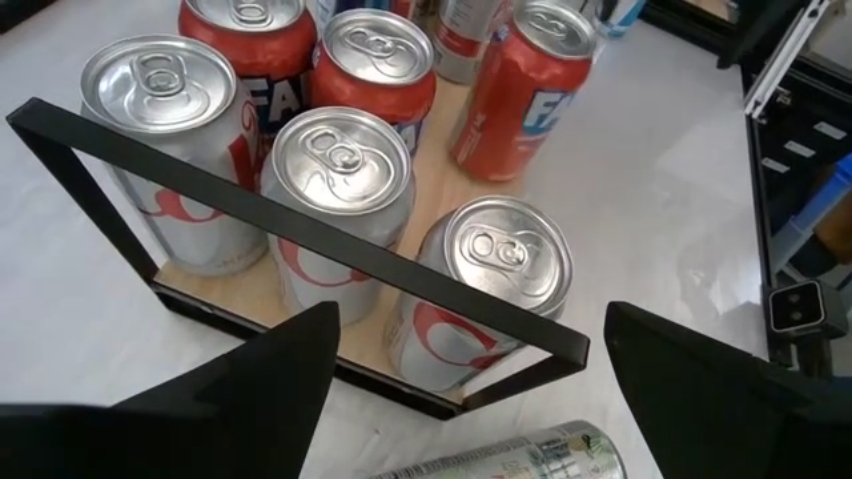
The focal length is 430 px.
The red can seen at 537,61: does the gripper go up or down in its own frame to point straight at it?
up
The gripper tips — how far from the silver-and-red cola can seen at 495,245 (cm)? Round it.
7cm
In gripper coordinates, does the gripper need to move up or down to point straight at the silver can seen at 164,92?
up
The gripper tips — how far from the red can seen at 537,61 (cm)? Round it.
19cm
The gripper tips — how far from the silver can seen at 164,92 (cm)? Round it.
15cm
